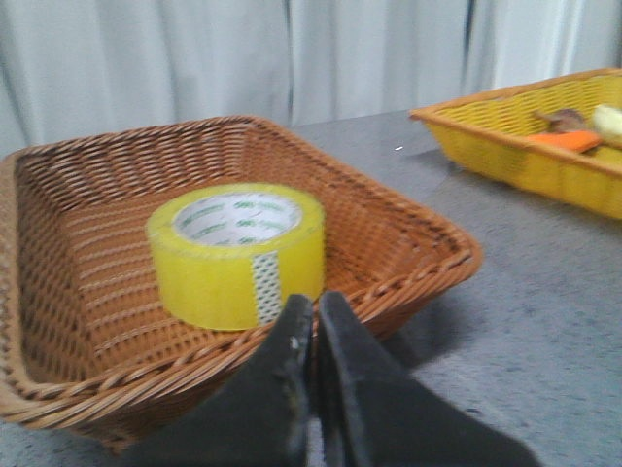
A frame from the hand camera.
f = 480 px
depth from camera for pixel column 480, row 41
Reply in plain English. In this image, the depth of pixel column 480, row 41 is roughly 82.6 centimetres.
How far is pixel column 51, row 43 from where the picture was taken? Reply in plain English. From the viewpoint of this photo, pixel column 51, row 43 is 54.1 centimetres away.
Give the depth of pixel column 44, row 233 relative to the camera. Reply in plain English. The camera is separated from pixel column 44, row 233 by 34.3 centimetres.
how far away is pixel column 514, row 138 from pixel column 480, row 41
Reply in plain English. Measured point to point, pixel column 480, row 41 and pixel column 514, row 138 are 46.7 centimetres apart.
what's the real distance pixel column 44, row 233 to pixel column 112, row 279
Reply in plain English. As the crow flies, pixel column 44, row 233 to pixel column 112, row 279 is 6.0 centimetres.
